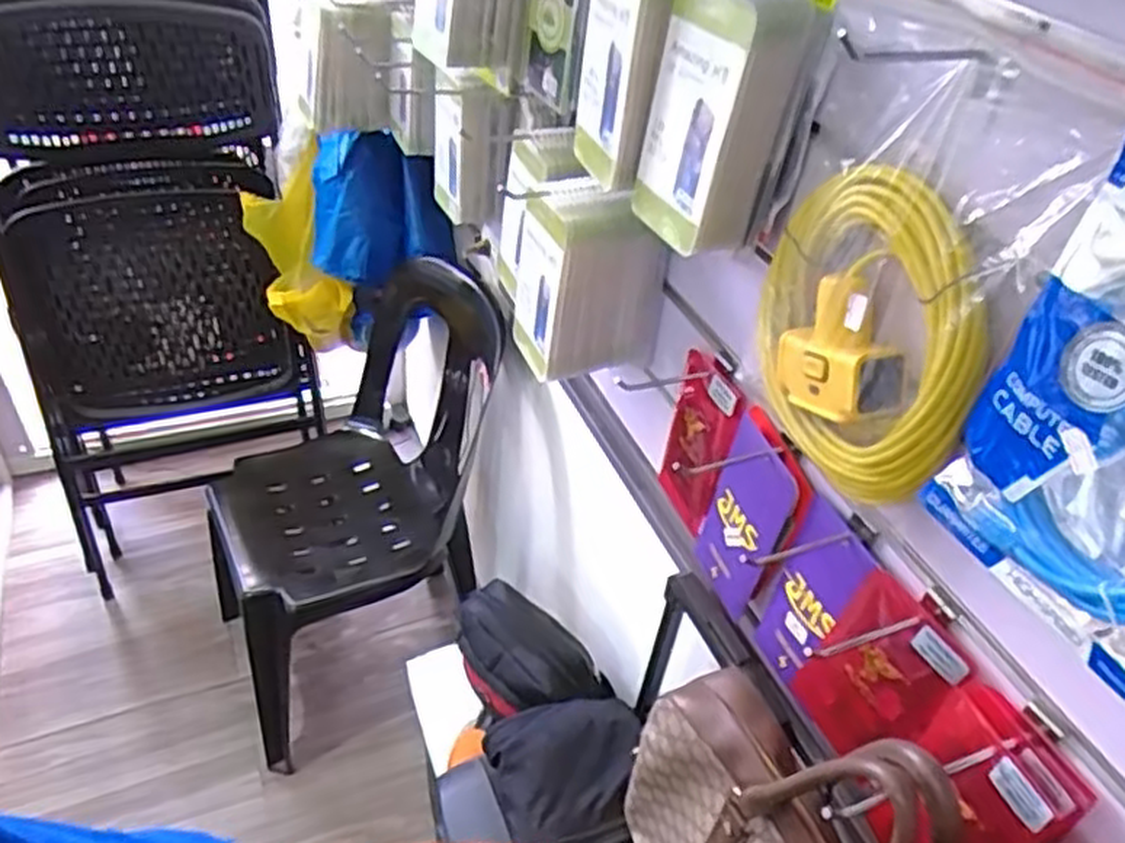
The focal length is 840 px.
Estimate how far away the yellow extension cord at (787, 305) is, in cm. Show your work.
Opposite edges: (872, 163), (872, 503)
Actual span ≈ 21.1 cm
Apparent span = 503 - 163 = 340 px
Depth = focal length · actual span / apparent span = 840 · 21.1 / 340 = 52.1 cm
